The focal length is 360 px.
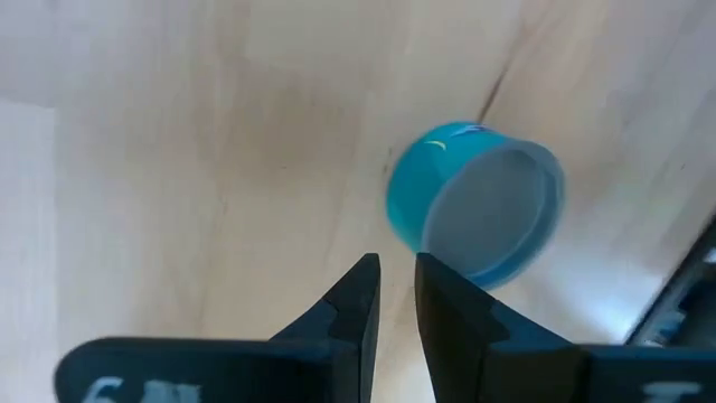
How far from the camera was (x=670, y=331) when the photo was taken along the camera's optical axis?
0.28 m

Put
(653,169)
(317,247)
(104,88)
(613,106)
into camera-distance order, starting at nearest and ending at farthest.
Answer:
1. (104,88)
2. (317,247)
3. (613,106)
4. (653,169)

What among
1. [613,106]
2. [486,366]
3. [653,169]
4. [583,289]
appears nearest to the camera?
[486,366]

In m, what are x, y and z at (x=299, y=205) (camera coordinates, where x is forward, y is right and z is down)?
(0.141, -0.024, 0.000)

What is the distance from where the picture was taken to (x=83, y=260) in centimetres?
12.2

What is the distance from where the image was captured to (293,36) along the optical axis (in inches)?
4.52

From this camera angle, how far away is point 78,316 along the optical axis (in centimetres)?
12.9

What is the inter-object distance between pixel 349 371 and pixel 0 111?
0.12 m

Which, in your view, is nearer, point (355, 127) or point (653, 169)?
point (355, 127)

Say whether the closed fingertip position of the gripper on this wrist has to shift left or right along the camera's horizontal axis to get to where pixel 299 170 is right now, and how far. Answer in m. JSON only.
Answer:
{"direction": "left", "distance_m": 0.033}

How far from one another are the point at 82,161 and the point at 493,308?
0.12 m

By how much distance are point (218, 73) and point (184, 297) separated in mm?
86

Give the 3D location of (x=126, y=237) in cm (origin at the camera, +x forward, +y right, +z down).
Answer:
(12.4, -8.1, 1.1)

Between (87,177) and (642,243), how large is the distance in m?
0.30

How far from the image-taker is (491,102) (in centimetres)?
15.1

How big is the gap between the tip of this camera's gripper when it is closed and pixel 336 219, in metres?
0.05

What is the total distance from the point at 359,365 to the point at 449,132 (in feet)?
0.35

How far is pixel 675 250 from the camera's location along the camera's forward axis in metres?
0.26

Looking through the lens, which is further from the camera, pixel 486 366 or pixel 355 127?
pixel 355 127

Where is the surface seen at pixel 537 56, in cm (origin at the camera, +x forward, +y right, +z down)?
(14.9, 7.3, -6.2)

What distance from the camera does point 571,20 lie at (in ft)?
0.48

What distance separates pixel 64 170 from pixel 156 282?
0.05 meters

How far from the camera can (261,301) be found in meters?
0.15

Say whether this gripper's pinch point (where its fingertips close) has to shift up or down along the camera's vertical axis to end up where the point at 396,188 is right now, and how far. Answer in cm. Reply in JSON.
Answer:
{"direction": "up", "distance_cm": 2.6}

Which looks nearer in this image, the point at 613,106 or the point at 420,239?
the point at 420,239

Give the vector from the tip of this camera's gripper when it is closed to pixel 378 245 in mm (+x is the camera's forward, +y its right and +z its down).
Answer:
(53, -2, -1)

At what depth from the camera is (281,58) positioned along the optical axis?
0.12 metres
